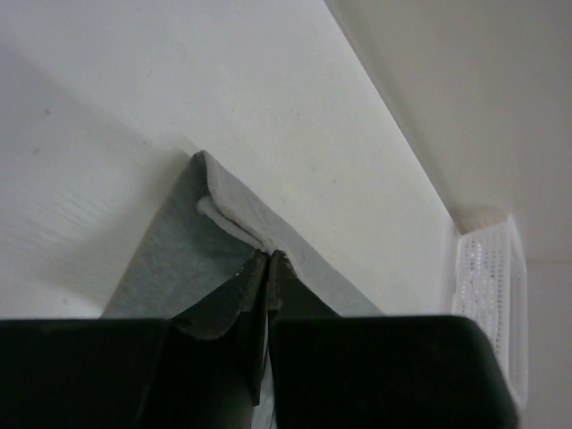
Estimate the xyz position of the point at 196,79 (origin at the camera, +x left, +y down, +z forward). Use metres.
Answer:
(0.067, -0.113, 0.281)

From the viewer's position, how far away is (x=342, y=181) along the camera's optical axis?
0.435 metres

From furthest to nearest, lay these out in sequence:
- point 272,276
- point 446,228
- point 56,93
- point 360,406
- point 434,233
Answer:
point 446,228, point 434,233, point 56,93, point 272,276, point 360,406

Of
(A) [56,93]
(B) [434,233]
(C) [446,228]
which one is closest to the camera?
(A) [56,93]

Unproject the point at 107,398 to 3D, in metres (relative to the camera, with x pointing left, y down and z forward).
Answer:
(0.015, 0.015, 0.030)

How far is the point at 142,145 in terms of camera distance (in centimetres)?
24.2

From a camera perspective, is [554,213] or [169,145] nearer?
[169,145]

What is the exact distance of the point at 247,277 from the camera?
10.8cm

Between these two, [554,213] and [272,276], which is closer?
[272,276]

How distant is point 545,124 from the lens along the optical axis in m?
0.524

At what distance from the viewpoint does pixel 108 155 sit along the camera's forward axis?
0.225 meters

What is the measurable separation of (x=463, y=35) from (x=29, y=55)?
1.588ft

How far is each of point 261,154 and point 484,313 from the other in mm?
610

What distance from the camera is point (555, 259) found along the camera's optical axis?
0.817m

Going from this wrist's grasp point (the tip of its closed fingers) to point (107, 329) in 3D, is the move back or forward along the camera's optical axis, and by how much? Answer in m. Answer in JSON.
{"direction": "back", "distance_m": 0.116}

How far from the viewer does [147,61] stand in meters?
0.251

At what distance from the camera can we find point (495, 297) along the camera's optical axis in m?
0.687

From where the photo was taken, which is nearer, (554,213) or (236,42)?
(236,42)

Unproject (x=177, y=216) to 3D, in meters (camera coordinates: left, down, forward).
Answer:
(0.074, -0.002, 0.254)

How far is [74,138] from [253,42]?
20.1 centimetres

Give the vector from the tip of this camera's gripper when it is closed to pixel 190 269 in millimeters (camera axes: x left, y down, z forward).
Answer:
(61, 21, 110)

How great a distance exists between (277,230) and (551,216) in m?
0.659

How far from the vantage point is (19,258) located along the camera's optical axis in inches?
7.30

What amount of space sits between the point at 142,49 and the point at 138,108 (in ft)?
0.147

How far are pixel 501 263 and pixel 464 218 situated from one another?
0.123 m

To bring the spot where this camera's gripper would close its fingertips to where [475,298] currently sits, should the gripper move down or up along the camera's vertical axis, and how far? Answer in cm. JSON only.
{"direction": "down", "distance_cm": 14.6}

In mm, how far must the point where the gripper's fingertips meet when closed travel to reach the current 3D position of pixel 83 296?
129
